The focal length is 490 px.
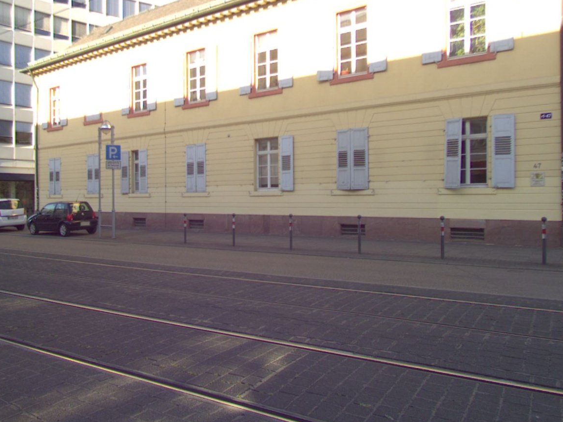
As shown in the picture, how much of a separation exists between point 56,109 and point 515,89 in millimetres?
22304

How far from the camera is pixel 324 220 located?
58.0 feet

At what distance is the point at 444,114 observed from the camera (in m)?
15.7

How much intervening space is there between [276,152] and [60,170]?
1382 centimetres

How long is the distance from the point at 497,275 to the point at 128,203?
1717cm

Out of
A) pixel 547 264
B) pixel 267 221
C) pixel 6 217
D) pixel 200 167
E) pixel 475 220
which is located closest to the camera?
pixel 547 264

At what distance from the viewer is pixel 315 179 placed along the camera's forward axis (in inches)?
702

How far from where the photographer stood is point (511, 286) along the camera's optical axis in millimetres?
8635

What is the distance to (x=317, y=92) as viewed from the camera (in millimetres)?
17648

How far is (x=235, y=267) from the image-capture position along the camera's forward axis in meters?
10.8

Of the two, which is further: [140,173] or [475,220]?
[140,173]

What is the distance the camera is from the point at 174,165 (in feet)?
69.7

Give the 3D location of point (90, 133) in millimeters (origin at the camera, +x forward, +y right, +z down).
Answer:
(24200, -9979, -3932)

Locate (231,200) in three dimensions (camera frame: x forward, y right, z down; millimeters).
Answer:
(19714, -2030, -409)

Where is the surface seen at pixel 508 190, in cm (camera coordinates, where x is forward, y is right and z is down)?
(1492, 627, -58)

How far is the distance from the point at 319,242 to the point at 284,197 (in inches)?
115

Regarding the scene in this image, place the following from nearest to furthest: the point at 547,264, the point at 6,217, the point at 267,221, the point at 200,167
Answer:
the point at 547,264
the point at 267,221
the point at 200,167
the point at 6,217

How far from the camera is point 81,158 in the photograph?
80.7 feet

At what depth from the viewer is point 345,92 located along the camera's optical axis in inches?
676

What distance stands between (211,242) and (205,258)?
12.7ft

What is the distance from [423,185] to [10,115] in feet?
115

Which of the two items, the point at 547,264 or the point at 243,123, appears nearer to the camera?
the point at 547,264

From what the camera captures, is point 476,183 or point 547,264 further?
point 476,183
